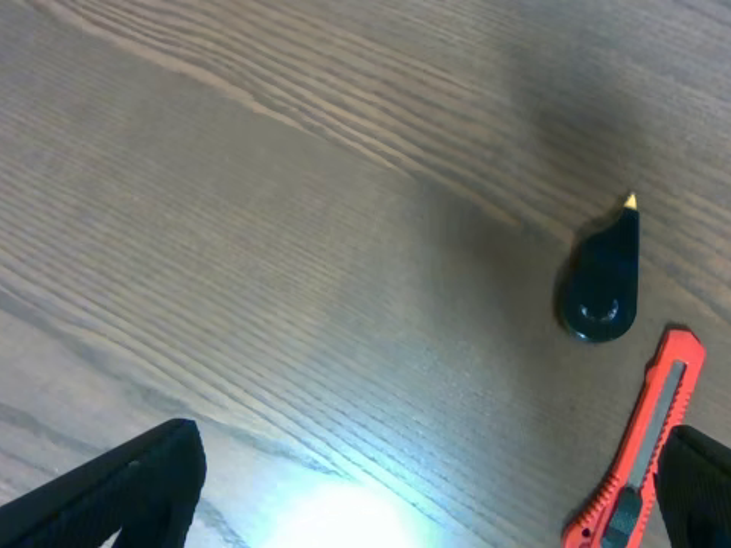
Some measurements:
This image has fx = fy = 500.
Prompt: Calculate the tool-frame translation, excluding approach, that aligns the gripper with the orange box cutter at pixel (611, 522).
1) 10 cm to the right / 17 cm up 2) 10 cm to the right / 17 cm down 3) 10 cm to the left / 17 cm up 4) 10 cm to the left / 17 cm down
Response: 2) 10 cm to the right / 17 cm down

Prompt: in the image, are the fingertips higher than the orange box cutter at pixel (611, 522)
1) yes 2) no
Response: 1) yes

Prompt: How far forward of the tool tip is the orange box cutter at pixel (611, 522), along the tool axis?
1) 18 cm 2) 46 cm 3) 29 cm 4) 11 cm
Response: 4) 11 cm

